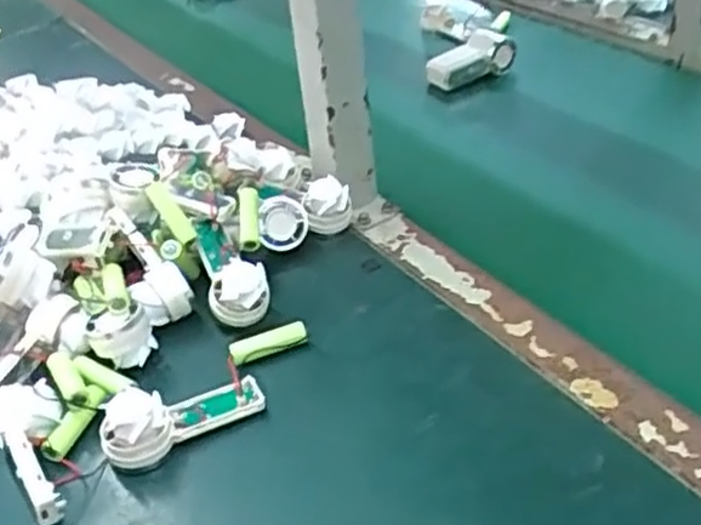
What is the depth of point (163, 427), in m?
0.468
